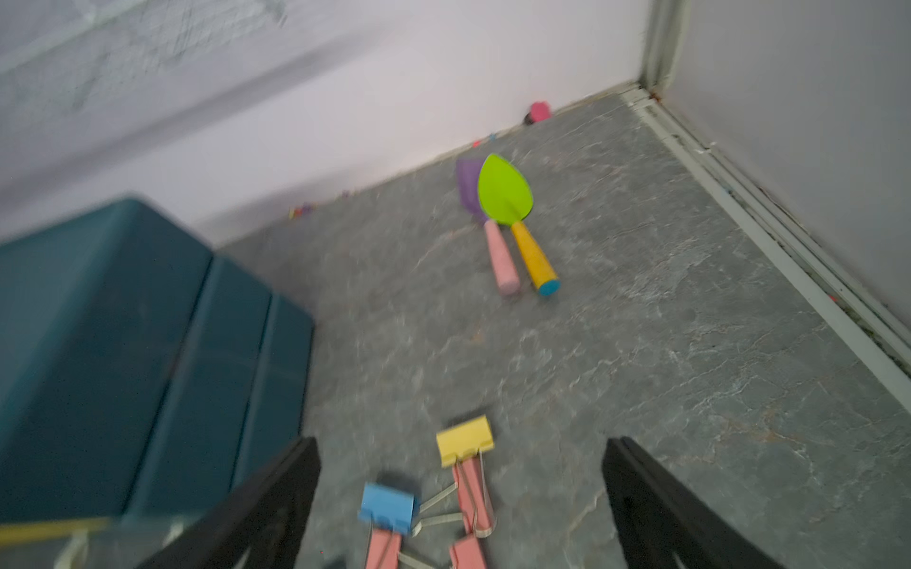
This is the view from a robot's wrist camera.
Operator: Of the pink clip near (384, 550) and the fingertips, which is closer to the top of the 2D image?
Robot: the fingertips
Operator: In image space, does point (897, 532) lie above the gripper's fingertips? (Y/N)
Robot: N
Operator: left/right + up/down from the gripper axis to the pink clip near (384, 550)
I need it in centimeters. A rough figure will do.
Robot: left 6 centimeters / down 23 centimeters
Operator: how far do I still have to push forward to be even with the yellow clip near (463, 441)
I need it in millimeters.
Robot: 138 millimeters
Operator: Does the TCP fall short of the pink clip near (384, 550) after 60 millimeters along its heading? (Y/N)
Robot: Y
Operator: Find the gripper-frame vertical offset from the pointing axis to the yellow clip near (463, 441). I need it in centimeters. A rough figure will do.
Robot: down 17 centimeters
